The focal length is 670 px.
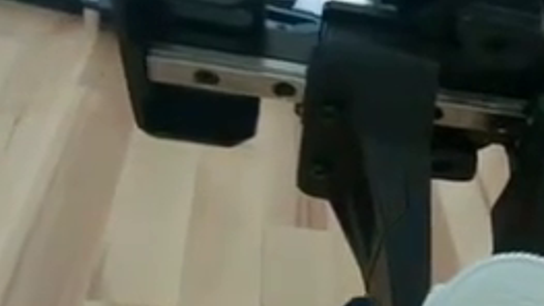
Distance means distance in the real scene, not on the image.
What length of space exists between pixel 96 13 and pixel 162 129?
16.35 inches

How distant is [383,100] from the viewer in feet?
0.51

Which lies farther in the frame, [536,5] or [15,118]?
[15,118]

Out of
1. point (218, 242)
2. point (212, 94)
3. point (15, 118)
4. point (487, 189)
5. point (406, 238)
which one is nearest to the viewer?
point (406, 238)

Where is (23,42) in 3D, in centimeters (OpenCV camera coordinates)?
(-17.1, -7.7, 53.3)

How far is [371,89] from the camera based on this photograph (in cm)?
15.6

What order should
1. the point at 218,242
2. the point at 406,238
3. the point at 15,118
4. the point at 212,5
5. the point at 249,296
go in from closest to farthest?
the point at 406,238, the point at 212,5, the point at 249,296, the point at 218,242, the point at 15,118

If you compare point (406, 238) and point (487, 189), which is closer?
point (406, 238)

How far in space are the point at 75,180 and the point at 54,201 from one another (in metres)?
0.02

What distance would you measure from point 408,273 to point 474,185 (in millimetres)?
398

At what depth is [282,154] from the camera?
19.34 inches

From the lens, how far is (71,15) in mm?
582

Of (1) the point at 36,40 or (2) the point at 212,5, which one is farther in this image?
(1) the point at 36,40

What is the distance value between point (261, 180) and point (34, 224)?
0.14 metres

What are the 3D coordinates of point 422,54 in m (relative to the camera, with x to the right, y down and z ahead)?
(0.036, -0.024, 0.159)

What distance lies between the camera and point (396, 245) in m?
0.14

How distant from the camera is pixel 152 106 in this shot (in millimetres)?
192

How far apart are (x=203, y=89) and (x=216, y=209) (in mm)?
242

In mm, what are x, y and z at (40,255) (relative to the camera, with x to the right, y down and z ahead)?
(-116, 54, 374)

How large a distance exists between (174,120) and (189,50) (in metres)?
0.03

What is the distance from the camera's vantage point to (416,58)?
6.16 inches

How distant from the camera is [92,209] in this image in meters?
0.41

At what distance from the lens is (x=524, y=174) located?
16.9cm
